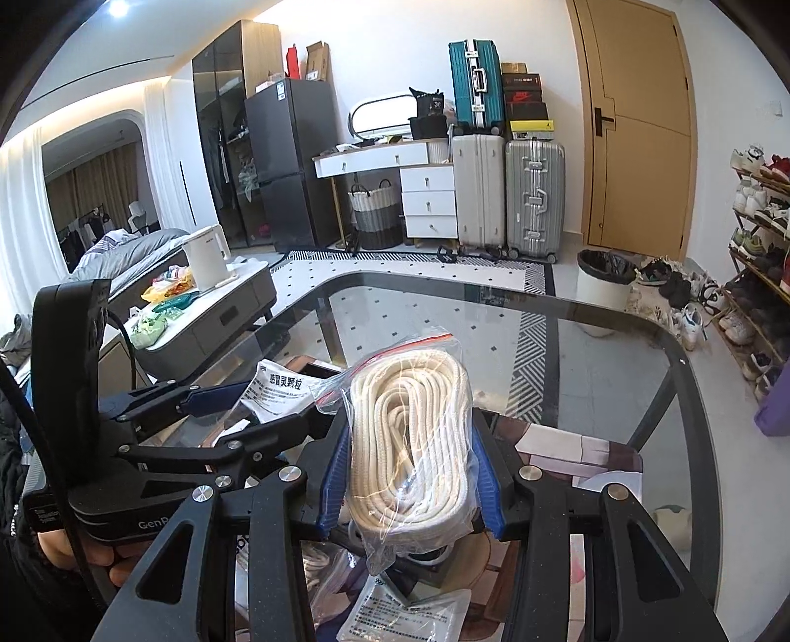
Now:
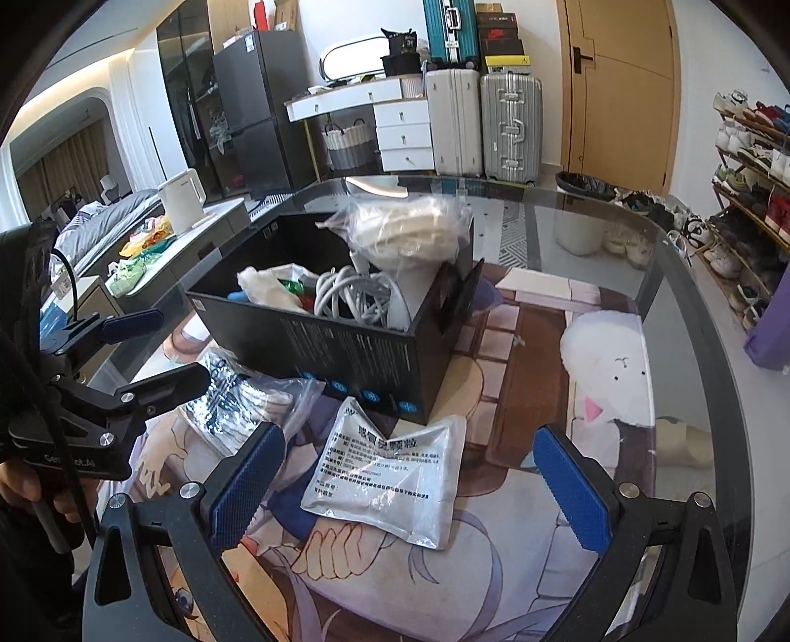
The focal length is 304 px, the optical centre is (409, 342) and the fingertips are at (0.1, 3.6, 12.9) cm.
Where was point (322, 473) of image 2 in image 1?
[356, 621]
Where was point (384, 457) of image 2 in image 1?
[405, 613]
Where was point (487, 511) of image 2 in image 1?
out of view
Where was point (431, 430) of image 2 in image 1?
[443, 601]
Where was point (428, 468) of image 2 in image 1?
[439, 624]
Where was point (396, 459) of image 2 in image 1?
[414, 614]
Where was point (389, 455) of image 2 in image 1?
[409, 612]
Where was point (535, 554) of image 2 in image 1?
out of view
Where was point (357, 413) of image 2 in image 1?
[385, 584]
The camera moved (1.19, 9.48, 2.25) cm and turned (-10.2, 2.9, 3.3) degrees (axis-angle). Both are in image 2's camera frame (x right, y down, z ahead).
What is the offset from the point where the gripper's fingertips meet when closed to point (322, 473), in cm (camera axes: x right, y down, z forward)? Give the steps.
In image 1: (356, 621)
Lens distortion: too large to triangulate
Estimated depth ≈ 14.3 cm
Right of the camera ≈ -4.6 cm
Down from the camera ≈ 6.8 cm
From the fingertips = (right, down, depth) - fingertips = (-4.6, 6.8, 14.3) - (0.1, 3.6, 12.9) = (-4.7, 3.2, 1.4) cm
Between the fingers? no
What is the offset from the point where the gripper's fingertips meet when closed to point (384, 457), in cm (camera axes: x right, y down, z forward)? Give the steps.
In image 1: (405, 613)
Lens distortion: too large to triangulate
Estimated depth ≈ 15.2 cm
Right of the camera ≈ -1.4 cm
Down from the camera ≈ 6.1 cm
From the fingertips = (right, down, depth) - fingertips = (-1.4, 6.1, 15.2) - (0.1, 3.6, 12.9) = (-1.5, 2.5, 2.3) cm
Between the fingers? no
